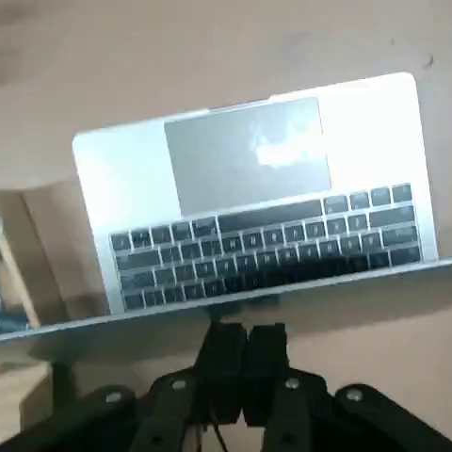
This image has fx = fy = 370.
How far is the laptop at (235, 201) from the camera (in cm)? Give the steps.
True size ~ 30.6 cm
Edges: (91, 227), (426, 168)
Size in pixels = sqrt((426 - 91)**2 + (227 - 168)**2) = 340 px
Depth = focal length * true size / size in pixels = 370 * 30.6 / 340 = 33.3 cm
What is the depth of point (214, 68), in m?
0.320
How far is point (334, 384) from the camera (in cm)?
34.8
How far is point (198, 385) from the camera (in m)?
0.102
